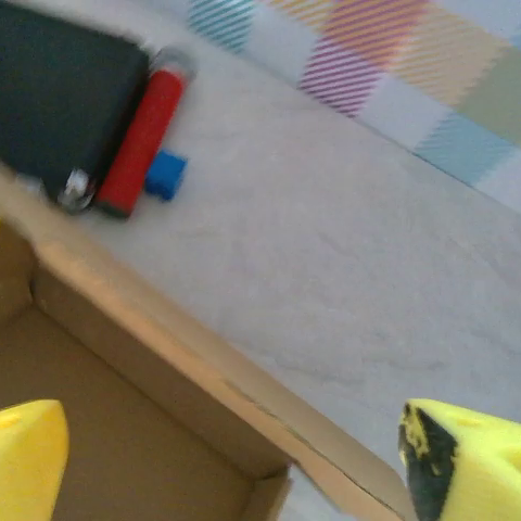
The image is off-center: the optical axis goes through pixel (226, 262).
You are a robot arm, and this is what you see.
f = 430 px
- Relative to the point where the closed fingertips meet, find the position of the red cylinder along the camera axes x forward, y left, z up. Give the answer in m.
= [0.327, 0.109, 0.098]
